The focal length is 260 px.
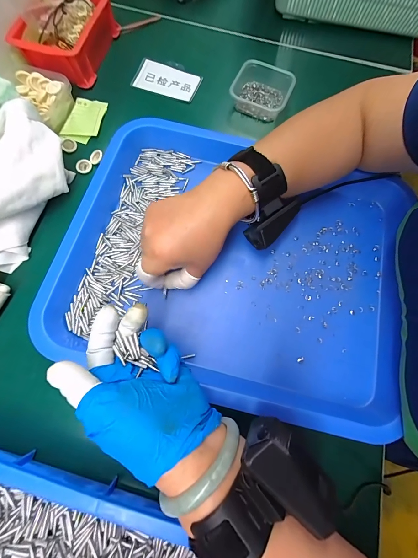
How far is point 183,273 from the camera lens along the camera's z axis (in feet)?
0.90

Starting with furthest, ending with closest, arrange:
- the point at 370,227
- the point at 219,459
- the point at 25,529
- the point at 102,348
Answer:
the point at 370,227 > the point at 25,529 > the point at 102,348 > the point at 219,459

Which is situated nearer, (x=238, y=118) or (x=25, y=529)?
(x=25, y=529)

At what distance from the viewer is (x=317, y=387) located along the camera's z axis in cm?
27.8

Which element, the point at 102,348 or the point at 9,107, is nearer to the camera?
the point at 102,348

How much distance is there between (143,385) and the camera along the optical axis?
194 mm

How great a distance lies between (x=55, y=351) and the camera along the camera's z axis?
0.860 ft

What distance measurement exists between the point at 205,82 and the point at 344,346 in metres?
0.42

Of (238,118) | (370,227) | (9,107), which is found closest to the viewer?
(9,107)

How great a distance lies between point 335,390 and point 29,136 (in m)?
0.42

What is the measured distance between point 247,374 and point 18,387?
23.1cm

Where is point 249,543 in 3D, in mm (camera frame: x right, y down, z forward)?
(24, 152, 162)

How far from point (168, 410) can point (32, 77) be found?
0.44 metres

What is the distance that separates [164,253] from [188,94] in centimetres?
29.7

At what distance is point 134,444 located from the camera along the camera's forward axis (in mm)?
173

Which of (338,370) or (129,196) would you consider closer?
(338,370)

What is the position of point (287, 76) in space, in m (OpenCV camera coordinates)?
(0.116, -0.299, 0.360)

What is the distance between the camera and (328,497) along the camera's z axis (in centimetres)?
16.8

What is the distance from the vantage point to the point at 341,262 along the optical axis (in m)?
0.31

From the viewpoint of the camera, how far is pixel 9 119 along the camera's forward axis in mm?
279

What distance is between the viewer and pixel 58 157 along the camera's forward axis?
0.31 metres

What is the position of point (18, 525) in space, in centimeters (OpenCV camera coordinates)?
(-15.3, 19.9, 24.2)

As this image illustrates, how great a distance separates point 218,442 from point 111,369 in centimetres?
9.4
